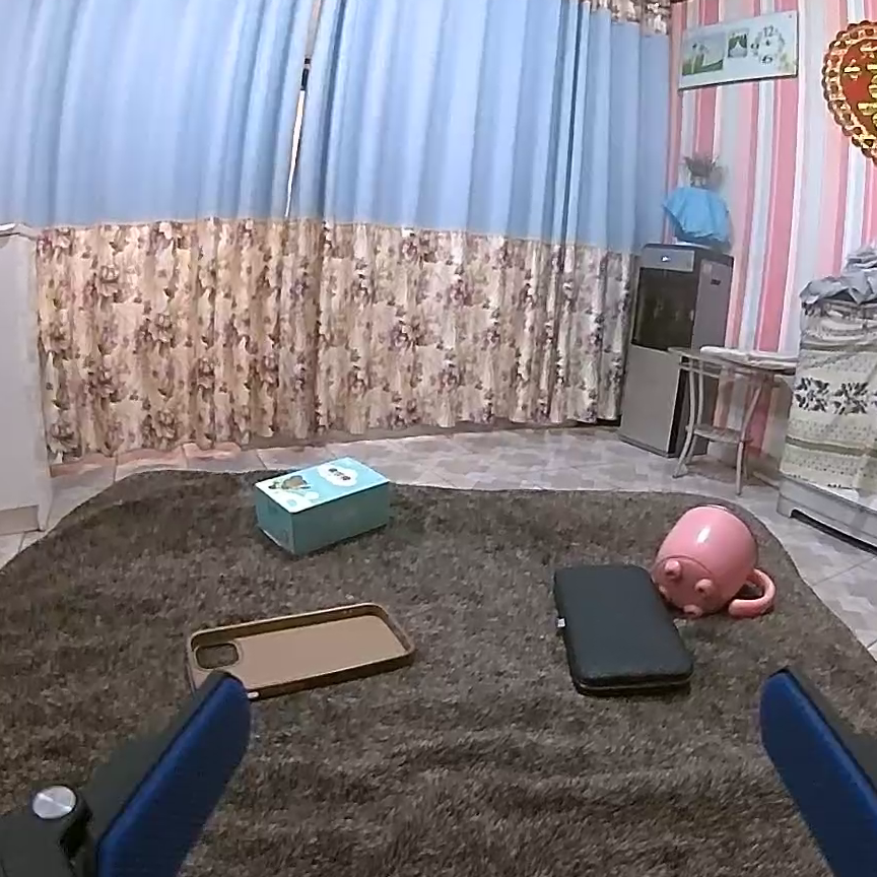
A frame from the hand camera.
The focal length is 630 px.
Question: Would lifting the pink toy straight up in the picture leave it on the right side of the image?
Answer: yes

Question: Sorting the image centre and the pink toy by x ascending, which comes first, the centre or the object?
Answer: the centre

